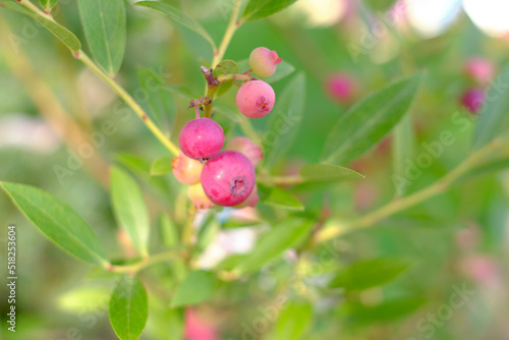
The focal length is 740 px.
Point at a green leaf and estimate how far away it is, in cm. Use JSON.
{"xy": [370, 121], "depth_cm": 19.4}
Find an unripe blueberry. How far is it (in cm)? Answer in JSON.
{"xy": [228, 178], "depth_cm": 15.5}
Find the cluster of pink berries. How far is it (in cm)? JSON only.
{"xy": [237, 153], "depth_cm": 16.1}
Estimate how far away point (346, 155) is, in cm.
19.9
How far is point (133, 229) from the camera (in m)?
0.221
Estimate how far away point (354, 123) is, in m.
0.197
